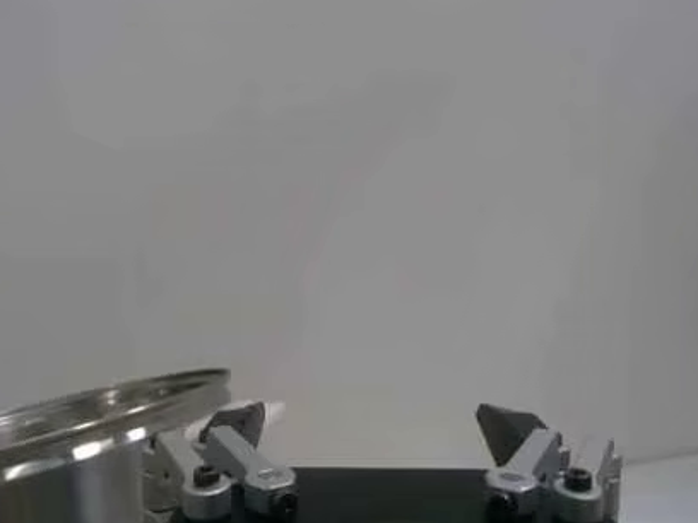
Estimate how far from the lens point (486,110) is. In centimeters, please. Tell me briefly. In this image, the depth of point (486,110) is roughly 60.5 centimeters.
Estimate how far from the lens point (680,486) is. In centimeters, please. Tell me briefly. In this image, the depth of point (680,486) is roughly 54.7 centimeters.
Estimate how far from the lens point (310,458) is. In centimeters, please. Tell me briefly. In this image, the depth of point (310,458) is roughly 64.7 centimeters.
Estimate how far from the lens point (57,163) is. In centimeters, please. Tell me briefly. In this image, the depth of point (57,163) is roughly 60.6 centimeters.
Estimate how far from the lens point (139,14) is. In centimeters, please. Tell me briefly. In this image, the depth of point (139,14) is roughly 57.4 centimeters.
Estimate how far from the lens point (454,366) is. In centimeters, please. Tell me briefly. In this image, the depth of point (454,366) is roughly 63.5 centimeters.
